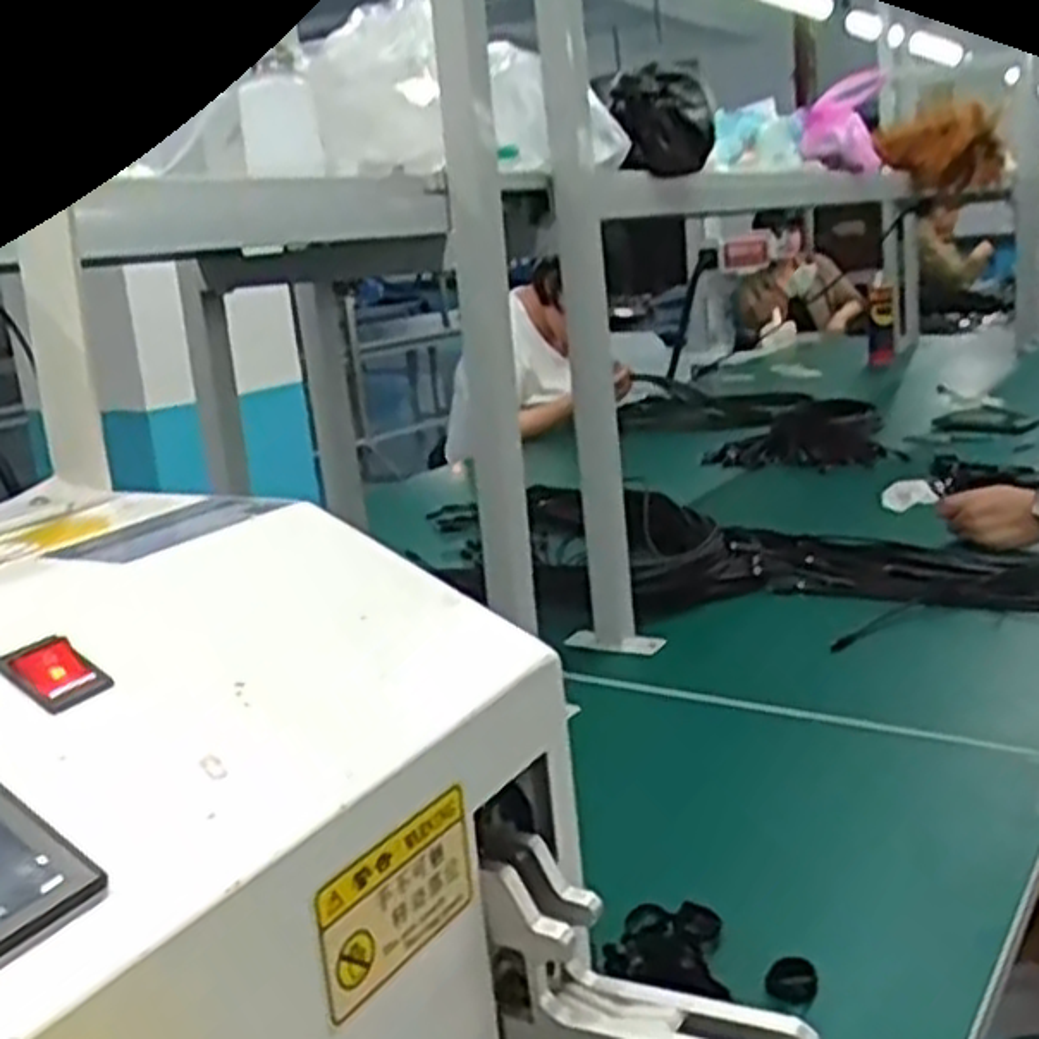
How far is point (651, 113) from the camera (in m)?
1.165
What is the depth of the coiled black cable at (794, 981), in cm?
60.5
